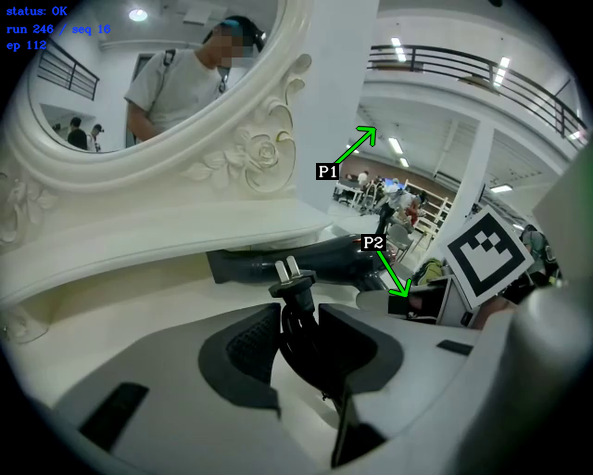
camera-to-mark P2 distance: 11.9 cm.
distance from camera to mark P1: 289.1 cm.
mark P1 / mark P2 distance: 437.8 cm.
